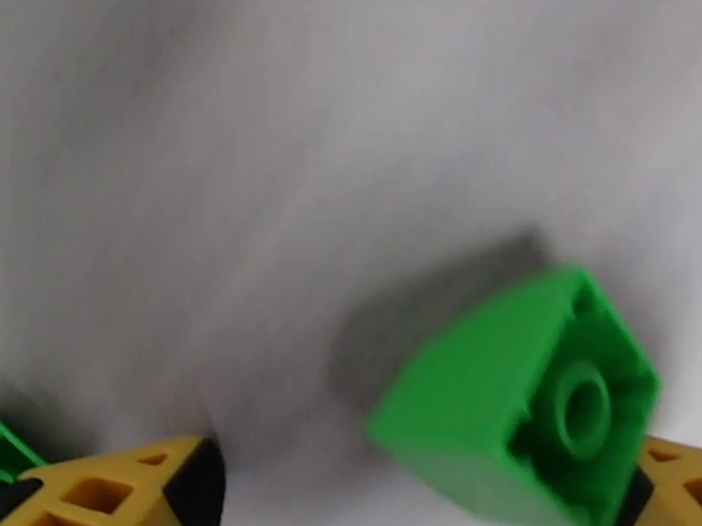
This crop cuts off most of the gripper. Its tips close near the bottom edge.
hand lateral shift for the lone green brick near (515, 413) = Right 0.5 in
